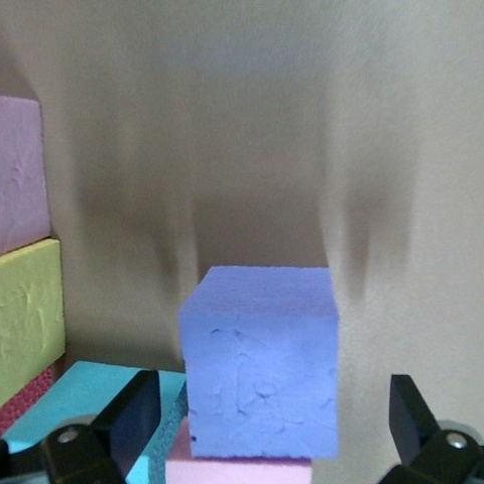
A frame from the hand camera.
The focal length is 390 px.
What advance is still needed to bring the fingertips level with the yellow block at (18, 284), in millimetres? about 8 mm
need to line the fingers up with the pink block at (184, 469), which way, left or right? left
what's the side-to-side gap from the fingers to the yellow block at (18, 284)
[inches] 4.4 in to the left
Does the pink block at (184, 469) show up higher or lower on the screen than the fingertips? lower
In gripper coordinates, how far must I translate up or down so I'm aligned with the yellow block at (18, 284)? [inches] 1.8 in up
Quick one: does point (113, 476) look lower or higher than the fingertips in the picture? lower
